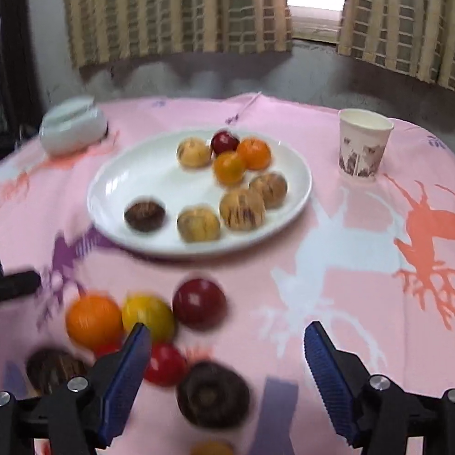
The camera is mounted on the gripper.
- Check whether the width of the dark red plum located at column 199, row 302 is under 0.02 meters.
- No.
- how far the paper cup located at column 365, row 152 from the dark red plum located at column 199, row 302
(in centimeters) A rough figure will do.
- About 26 centimeters, straight-line.
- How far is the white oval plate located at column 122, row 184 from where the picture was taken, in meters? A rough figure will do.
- It's roughly 0.34 meters from the lens.
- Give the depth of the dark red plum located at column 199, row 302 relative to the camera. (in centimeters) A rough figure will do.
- That's 20 centimeters.
